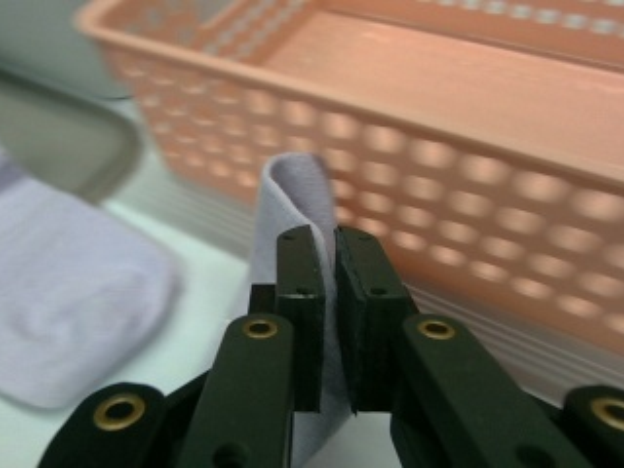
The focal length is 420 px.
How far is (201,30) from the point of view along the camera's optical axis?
0.214 m

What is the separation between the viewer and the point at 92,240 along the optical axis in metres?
0.193

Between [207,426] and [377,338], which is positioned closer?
[207,426]

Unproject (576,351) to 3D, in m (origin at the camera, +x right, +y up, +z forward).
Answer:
(0.097, -0.044, 0.161)

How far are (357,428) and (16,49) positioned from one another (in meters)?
0.300

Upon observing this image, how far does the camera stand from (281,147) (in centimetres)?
15.8

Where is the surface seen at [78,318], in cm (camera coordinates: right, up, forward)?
(-9.9, -3.6, 17.3)

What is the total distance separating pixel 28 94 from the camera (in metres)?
0.266

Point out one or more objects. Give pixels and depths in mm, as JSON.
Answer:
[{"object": "pink basket", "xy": [482, 186], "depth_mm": 127}]

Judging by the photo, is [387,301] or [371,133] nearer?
[387,301]

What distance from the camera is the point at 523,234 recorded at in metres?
0.134

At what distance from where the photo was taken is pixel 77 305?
176mm

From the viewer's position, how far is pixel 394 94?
255mm

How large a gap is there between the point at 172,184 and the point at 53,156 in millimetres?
76

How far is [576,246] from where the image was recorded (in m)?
0.128

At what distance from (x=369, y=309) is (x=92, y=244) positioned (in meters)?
0.163

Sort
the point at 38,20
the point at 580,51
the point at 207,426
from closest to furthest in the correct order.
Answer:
the point at 207,426 → the point at 38,20 → the point at 580,51

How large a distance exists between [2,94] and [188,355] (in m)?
0.235
